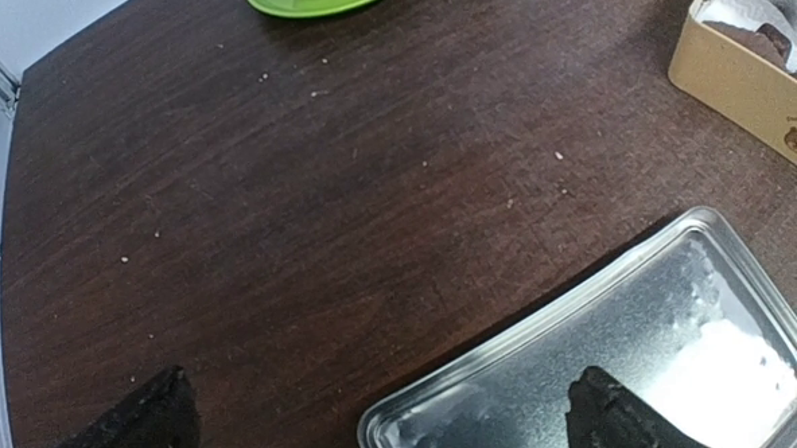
**After a vertical flip of this frame, where would the tan box located at column 711, row 69 appear: left or right?**
right

**If this photo were flipped left-to-right, on which side would the metal tray located at column 684, row 318 appear, right or left?**
left

**Suppose a camera move to centre the tan box located at column 711, row 69 is too large. Which side of centre will the tan box located at column 711, row 69 end up on, left or right?**
left

